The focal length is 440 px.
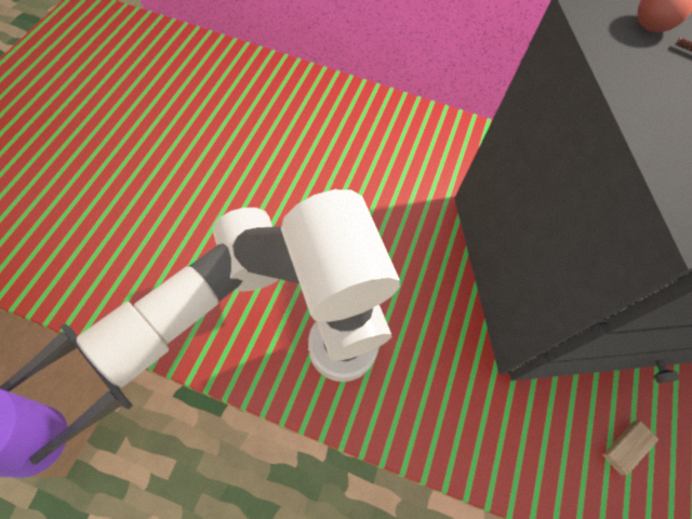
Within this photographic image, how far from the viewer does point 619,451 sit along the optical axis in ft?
1.90

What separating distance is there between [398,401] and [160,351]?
313 mm

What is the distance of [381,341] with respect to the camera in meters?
0.50

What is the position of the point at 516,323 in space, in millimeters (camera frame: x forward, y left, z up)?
(567, -218, -82)

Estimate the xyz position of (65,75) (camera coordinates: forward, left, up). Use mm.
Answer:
(833, 525, 345)

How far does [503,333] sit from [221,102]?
0.63 metres

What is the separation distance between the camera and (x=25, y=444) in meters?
0.42

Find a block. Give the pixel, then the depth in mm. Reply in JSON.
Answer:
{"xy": [630, 447], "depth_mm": 582}

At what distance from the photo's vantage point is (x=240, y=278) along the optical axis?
536mm

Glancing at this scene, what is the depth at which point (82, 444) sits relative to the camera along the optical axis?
1.33m

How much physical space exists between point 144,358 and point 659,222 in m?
0.49

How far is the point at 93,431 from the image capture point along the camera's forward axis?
1361mm

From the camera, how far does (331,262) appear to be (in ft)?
1.05

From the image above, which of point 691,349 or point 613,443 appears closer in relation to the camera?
point 691,349

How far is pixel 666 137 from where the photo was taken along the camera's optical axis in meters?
0.36

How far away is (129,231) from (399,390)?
0.48m
